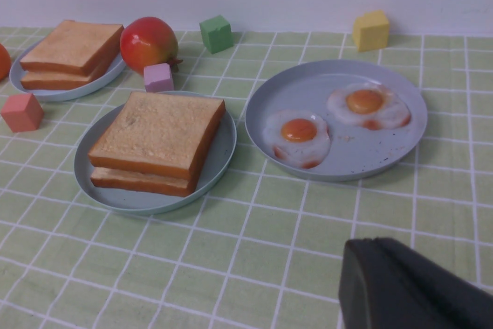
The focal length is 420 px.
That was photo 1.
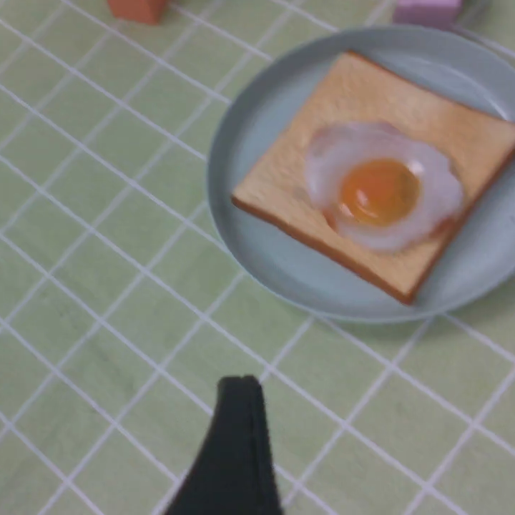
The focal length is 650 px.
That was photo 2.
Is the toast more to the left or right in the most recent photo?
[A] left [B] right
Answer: B
